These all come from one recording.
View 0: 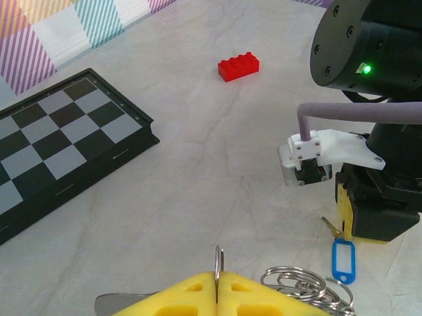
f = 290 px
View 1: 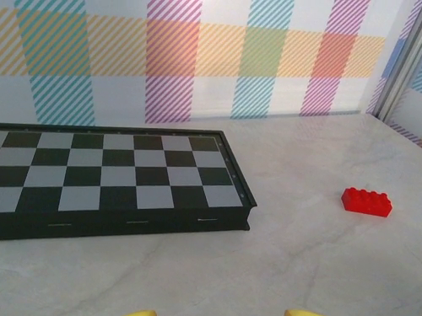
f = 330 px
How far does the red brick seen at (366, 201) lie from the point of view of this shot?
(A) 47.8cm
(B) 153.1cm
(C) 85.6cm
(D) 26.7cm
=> (A)
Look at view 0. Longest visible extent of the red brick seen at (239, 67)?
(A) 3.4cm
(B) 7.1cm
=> (B)
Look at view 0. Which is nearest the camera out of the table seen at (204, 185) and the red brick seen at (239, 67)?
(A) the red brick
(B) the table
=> (B)
